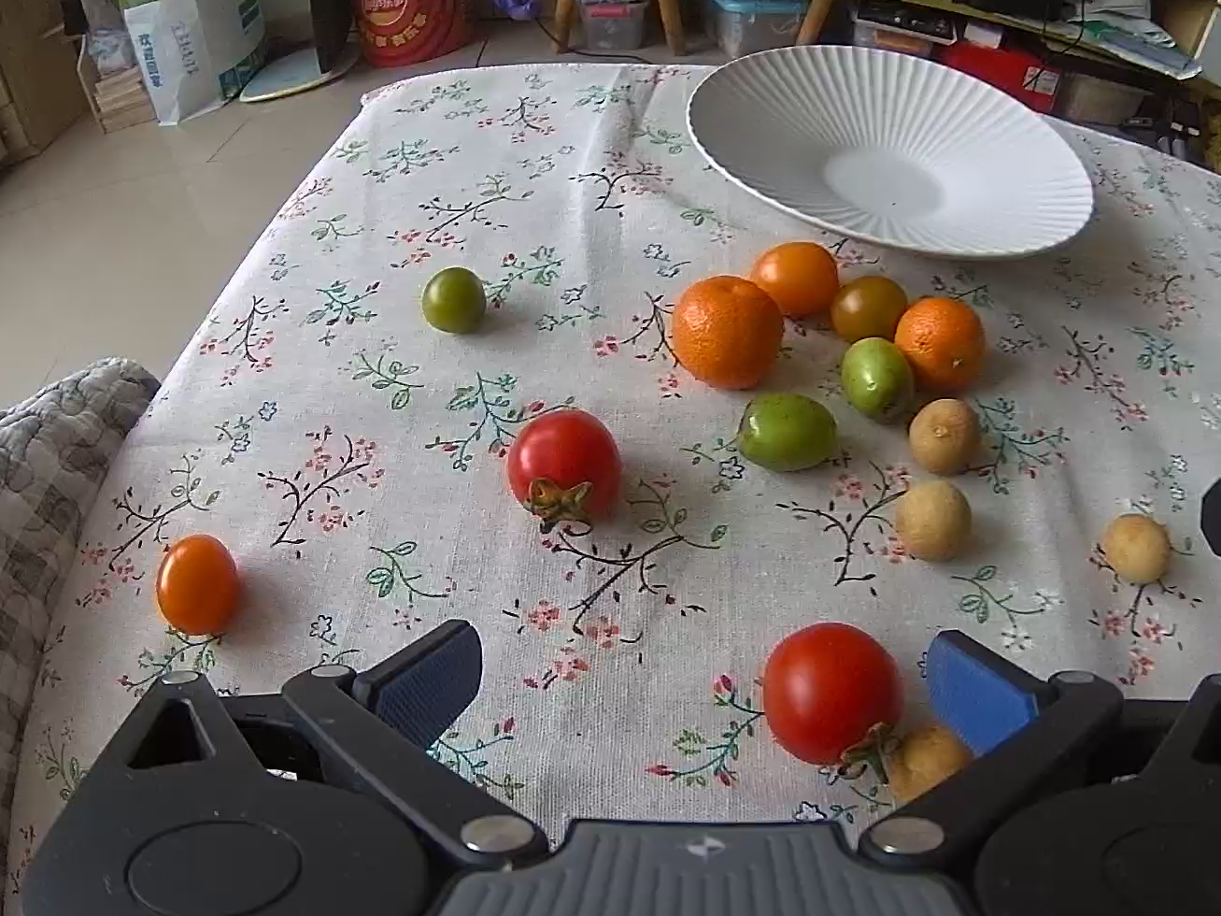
- camera range to the round red tomato: 7 inches.
